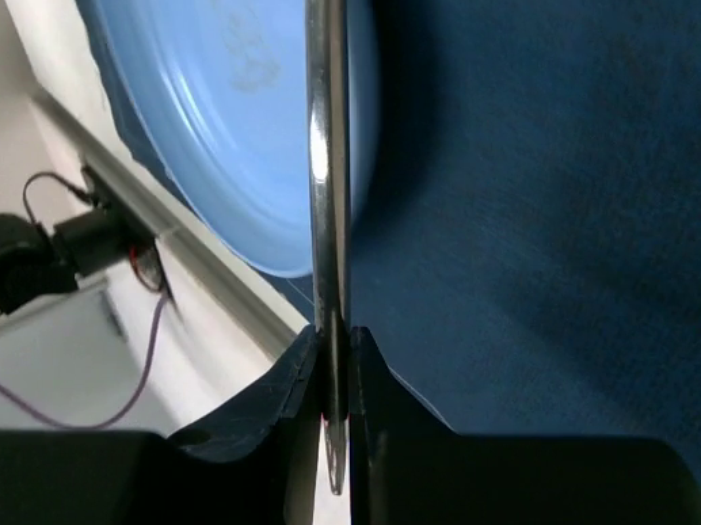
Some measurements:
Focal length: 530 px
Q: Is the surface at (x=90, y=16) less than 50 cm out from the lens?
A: Yes.
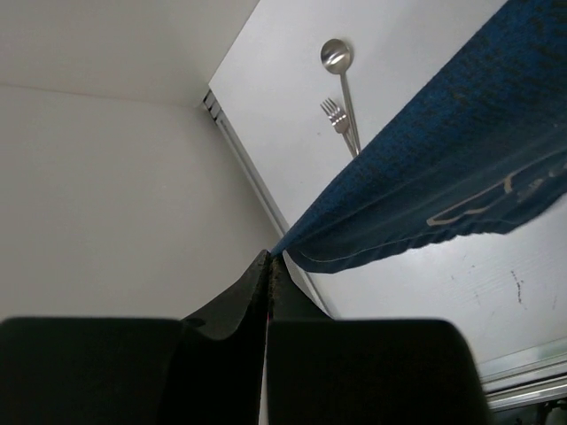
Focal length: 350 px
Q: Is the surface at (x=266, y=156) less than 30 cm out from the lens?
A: No.
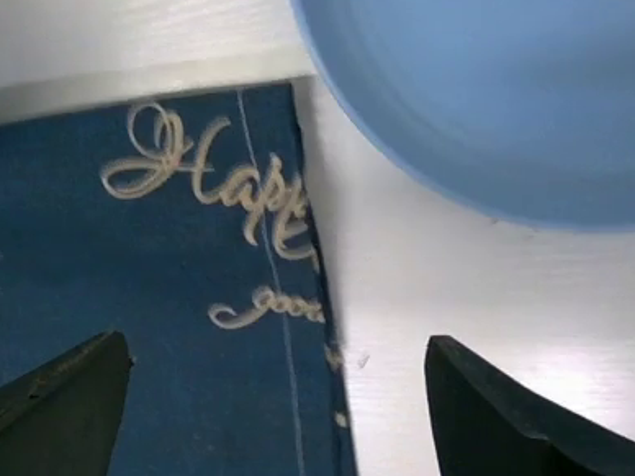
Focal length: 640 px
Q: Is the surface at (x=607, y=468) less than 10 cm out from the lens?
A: Yes.
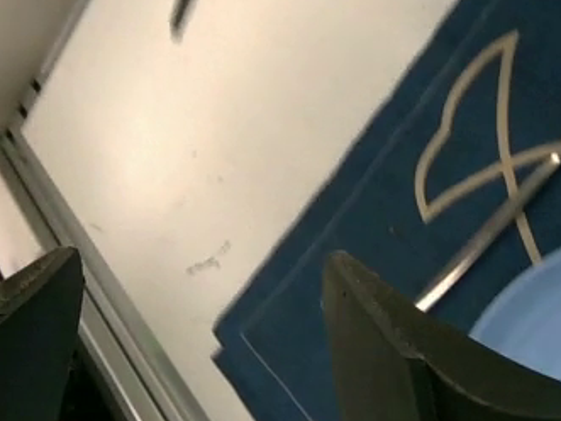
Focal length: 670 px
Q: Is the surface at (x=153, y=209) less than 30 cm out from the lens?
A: No.
